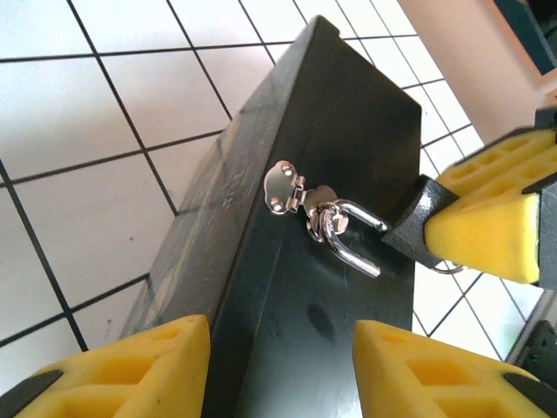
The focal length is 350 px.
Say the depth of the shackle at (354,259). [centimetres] 12.4 cm
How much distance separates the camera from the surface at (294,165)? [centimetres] 13.4 cm
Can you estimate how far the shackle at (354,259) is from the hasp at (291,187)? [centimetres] 3.4 cm
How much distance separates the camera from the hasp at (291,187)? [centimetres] 12.5 cm
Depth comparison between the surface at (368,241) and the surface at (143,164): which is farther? the surface at (143,164)
